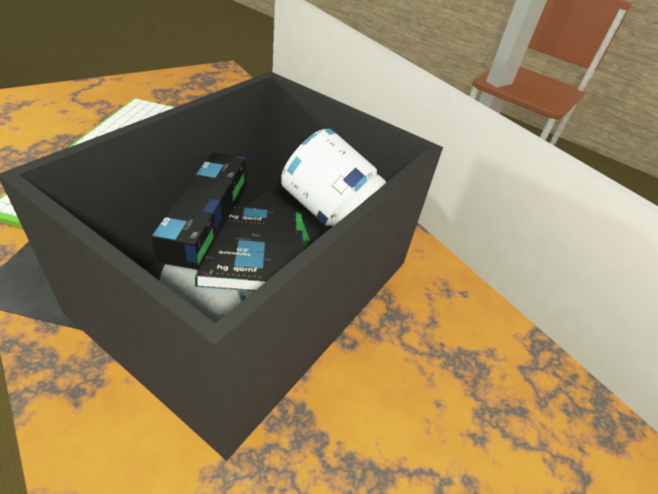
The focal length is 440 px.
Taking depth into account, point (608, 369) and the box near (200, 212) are 705 millimeters apart.
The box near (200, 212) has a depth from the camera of 502 millimeters.
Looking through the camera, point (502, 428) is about 539 millimeters away.
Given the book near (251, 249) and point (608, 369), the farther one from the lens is point (608, 369).
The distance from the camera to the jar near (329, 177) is 480 millimeters.
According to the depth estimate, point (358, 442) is 505 millimeters from the camera.
